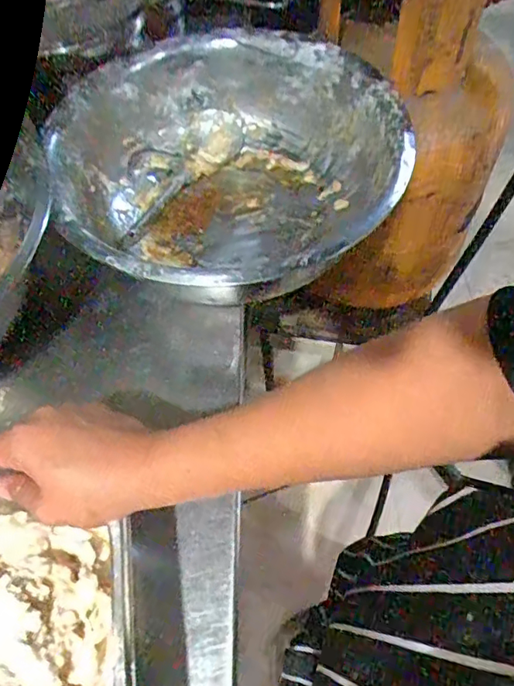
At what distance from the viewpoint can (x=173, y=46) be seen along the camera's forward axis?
1.941 ft

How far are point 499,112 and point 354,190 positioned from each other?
0.180 m

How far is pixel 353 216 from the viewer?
0.556 meters

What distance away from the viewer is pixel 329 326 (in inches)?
17.55

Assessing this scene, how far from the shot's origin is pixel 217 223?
59.1 centimetres

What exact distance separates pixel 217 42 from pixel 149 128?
0.120 meters

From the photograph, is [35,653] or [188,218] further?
[188,218]

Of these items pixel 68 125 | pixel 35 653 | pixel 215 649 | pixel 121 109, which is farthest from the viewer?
pixel 121 109

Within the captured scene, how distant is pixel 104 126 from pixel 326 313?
1.092 feet

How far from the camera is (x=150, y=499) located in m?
0.313

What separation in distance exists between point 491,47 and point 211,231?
0.311m

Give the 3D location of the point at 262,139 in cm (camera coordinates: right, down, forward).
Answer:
(0.6, -24.5, 63.6)

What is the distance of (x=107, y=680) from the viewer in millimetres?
332

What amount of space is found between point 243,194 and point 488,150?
316 mm

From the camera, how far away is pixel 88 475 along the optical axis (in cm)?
31.0

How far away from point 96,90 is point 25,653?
509mm

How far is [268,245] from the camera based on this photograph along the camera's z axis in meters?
0.564

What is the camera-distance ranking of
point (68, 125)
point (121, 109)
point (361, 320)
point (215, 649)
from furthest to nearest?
1. point (121, 109)
2. point (68, 125)
3. point (361, 320)
4. point (215, 649)

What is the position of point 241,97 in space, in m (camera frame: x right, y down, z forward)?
(-0.018, -0.289, 0.621)

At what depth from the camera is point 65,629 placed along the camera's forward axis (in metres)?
0.328

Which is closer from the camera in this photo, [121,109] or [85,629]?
[85,629]

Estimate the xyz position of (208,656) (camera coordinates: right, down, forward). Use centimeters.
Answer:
(-3.5, 22.5, 37.8)

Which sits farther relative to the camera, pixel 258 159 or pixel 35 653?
pixel 258 159
